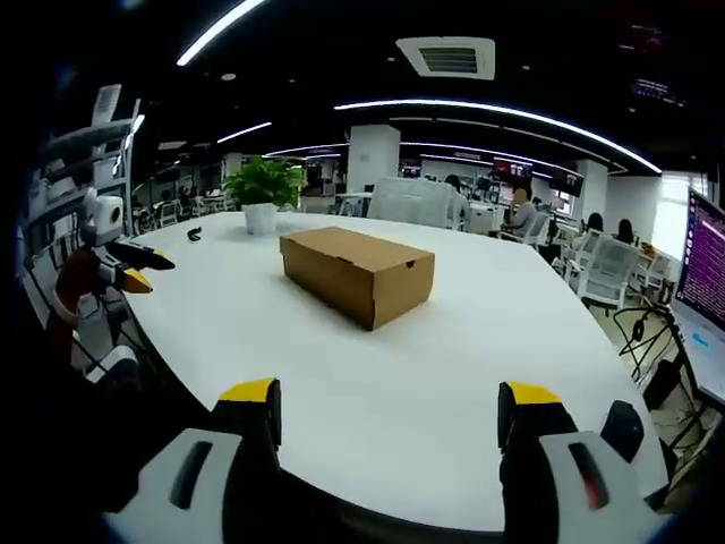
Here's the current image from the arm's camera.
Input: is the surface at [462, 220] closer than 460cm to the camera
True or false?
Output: true
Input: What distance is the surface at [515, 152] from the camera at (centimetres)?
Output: about 440.0cm
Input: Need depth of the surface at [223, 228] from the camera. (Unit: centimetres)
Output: about 101.7cm
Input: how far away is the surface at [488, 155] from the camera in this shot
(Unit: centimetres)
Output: about 486.1cm
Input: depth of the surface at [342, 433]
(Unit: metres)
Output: about 0.189m
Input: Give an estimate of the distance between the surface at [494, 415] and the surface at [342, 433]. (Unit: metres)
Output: about 0.161m
